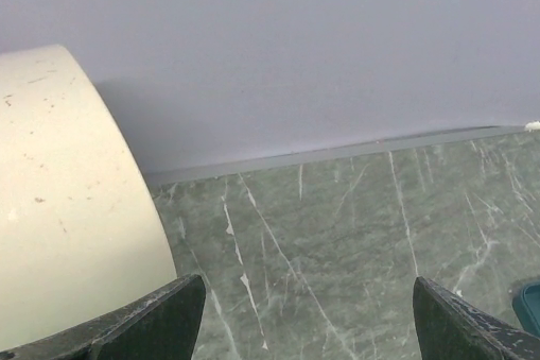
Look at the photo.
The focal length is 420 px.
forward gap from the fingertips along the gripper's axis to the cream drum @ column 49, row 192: 98mm
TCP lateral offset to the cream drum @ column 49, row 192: left: 170mm
